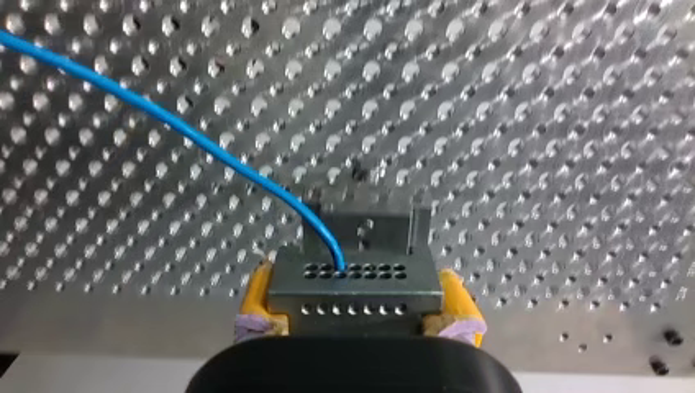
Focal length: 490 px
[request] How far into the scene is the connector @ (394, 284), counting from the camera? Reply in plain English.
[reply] 11.9 centimeters from the camera.
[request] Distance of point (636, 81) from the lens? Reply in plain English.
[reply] Point (636, 81) sits about 24.2 centimeters away.
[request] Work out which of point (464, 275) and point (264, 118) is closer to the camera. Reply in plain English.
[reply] Point (264, 118).
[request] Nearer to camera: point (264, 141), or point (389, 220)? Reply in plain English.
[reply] Point (389, 220), it seems.
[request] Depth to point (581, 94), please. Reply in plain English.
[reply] 24.7 centimeters.
